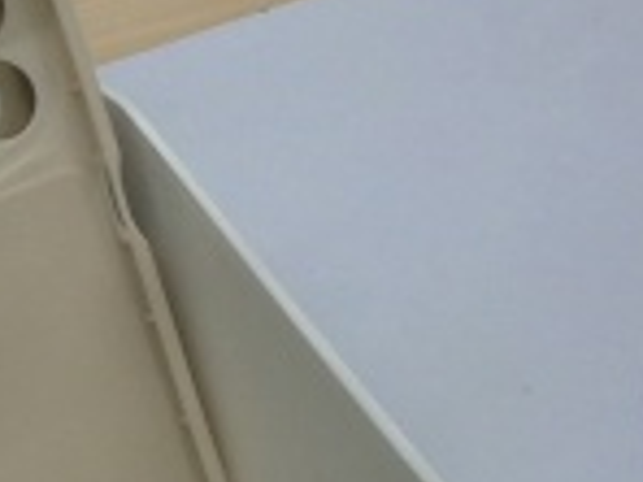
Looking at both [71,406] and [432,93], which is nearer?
[71,406]

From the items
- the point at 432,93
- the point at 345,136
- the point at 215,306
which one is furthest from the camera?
the point at 432,93

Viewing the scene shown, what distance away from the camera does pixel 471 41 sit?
0.428 meters

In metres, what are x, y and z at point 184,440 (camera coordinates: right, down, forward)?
(-0.033, 0.047, 0.224)

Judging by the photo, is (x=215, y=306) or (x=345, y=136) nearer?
(x=215, y=306)

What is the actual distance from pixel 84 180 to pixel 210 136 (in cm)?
15.4

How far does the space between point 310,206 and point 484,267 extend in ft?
0.202

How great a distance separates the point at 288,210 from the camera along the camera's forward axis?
33.5cm

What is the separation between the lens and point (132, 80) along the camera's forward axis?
37.6 centimetres

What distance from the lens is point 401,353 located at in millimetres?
298

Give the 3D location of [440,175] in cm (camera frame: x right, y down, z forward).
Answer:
(4.2, -2.4, 36.1)

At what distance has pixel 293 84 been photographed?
1.276 ft

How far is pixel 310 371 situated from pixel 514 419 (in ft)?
0.416

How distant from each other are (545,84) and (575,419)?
6.62 inches

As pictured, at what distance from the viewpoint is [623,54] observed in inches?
17.18

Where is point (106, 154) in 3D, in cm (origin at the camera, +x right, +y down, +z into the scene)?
(-4.8, -1.9, 20.3)

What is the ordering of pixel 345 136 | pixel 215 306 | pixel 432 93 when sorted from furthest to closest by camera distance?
1. pixel 432 93
2. pixel 345 136
3. pixel 215 306

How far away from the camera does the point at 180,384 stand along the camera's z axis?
0.714 ft

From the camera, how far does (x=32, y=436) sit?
7.95 inches

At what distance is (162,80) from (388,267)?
126mm

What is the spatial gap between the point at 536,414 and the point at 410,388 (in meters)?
0.036

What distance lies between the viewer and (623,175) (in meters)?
0.376
